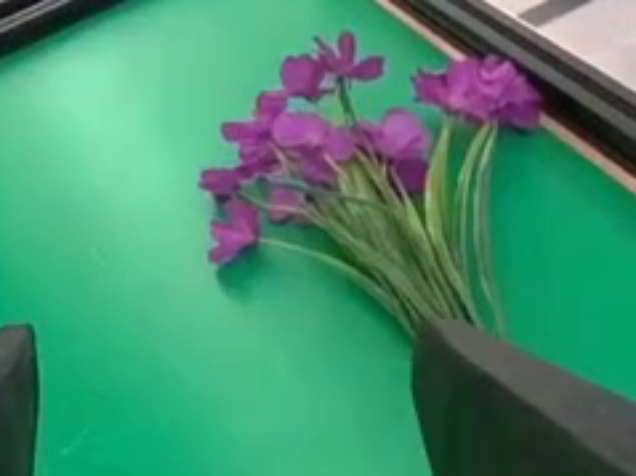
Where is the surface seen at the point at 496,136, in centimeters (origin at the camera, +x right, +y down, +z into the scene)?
(7.8, -4.6, 41.8)

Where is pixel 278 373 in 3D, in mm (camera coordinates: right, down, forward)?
(-17, 53, 342)

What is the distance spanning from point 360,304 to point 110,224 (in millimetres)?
144

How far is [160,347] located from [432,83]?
6.61 inches

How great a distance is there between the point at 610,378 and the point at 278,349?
0.118 m

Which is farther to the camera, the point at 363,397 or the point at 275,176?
the point at 275,176

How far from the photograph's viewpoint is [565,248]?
1.190 ft

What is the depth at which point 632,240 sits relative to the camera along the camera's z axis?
360mm

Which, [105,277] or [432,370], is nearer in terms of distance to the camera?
[432,370]

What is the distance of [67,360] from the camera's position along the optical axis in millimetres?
369

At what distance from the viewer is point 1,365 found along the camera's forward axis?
85 millimetres

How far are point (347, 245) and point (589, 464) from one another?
0.293 metres

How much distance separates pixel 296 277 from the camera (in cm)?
37.7

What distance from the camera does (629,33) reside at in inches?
76.16

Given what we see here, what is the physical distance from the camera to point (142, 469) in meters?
0.321

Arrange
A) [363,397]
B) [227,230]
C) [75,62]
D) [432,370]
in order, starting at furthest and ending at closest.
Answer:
[75,62], [227,230], [363,397], [432,370]

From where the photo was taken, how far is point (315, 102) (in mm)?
416

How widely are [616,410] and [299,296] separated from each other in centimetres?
28.7

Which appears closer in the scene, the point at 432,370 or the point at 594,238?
the point at 432,370

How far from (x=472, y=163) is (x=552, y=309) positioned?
0.070 m

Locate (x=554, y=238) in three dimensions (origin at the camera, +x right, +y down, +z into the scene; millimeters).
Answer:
(90, 0, 367)

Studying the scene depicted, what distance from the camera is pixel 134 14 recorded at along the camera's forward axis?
58.8 cm

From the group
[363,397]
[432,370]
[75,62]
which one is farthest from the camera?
[75,62]
